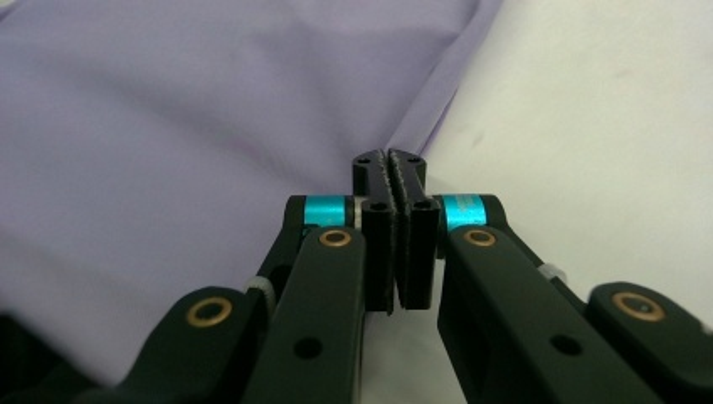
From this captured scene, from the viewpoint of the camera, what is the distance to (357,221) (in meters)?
0.087

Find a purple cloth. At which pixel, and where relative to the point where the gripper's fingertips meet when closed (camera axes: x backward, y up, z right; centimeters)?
(194, 127), offset (-1.8, 3.3, -6.7)

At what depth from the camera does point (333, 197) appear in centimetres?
9.0

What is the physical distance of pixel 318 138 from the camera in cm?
12.0

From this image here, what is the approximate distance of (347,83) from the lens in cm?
12.5

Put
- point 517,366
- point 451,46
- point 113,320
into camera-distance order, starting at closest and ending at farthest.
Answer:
point 517,366 → point 113,320 → point 451,46

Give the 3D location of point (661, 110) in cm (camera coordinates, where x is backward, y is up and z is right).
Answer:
(-11.6, 2.9, 9.7)

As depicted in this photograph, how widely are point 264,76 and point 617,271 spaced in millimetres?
127

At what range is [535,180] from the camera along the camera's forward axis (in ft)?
0.370

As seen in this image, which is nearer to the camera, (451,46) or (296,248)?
(296,248)

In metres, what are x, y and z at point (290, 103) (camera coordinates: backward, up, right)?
(-0.127, 0.034, -0.023)

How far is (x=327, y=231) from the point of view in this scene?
3.02 inches

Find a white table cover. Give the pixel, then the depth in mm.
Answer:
(589, 108), 120 mm

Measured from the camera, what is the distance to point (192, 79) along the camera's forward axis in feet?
0.454

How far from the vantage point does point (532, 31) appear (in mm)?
135

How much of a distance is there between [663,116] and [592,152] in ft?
0.085

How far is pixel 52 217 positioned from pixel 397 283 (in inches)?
4.65

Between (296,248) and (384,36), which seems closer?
(296,248)

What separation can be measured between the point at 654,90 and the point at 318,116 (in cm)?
11.1
